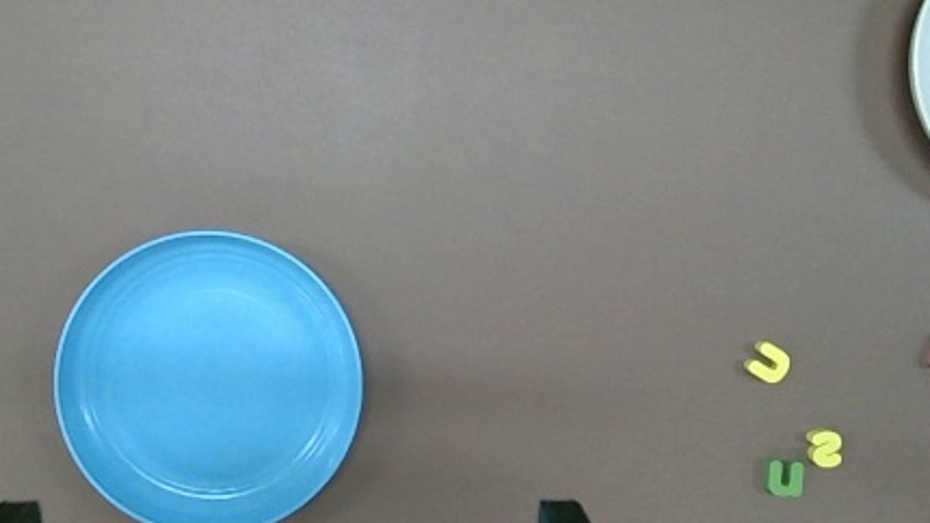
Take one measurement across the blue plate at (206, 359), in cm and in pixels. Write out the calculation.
Real size ≈ 19.9 cm
Edges: (55, 383), (362, 383)
Size in pixels = 362 - 55 = 307 px
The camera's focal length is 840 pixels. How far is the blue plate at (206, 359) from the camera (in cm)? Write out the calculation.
Distance from the camera = focal length × real size / size in pixels = 840 × 19.9 / 307 = 54.4 cm
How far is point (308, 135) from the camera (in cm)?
55.9
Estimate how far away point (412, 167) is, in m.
0.559
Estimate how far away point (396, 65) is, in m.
0.558
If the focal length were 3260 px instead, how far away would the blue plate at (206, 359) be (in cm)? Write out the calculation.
Distance from the camera = focal length × real size / size in pixels = 3260 × 19.9 / 307 = 211.3 cm
